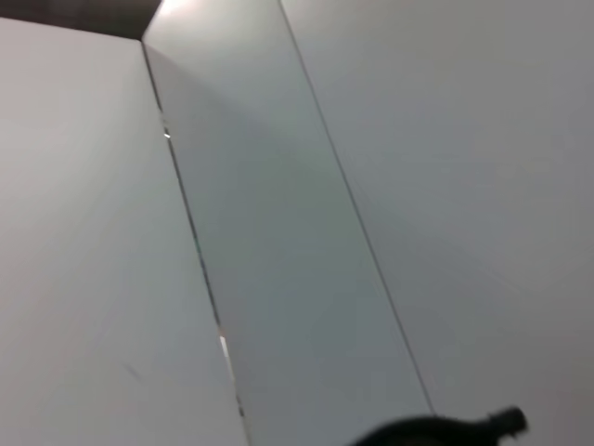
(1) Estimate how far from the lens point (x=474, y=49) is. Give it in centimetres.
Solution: 58.0 centimetres
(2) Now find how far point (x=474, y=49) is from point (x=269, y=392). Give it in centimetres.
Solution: 56.7 centimetres
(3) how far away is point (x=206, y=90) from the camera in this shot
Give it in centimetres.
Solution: 99.2 centimetres
